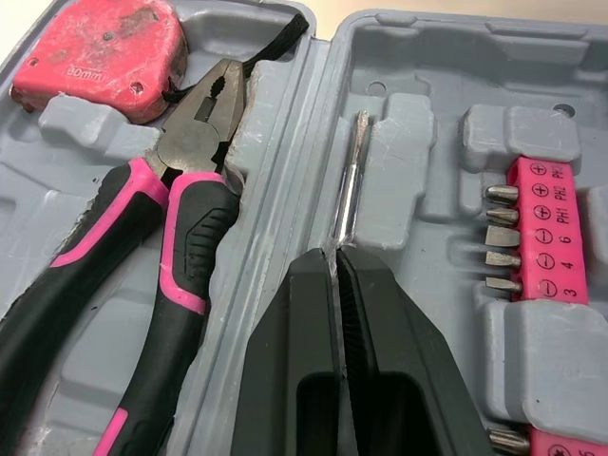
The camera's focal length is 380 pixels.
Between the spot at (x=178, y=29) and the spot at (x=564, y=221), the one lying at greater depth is the spot at (x=178, y=29).
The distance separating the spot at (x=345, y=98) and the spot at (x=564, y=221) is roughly 8 cm.
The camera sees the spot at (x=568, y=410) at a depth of 8 cm.
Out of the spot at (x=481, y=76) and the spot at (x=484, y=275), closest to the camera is the spot at (x=484, y=275).
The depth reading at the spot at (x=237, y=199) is 12 cm.
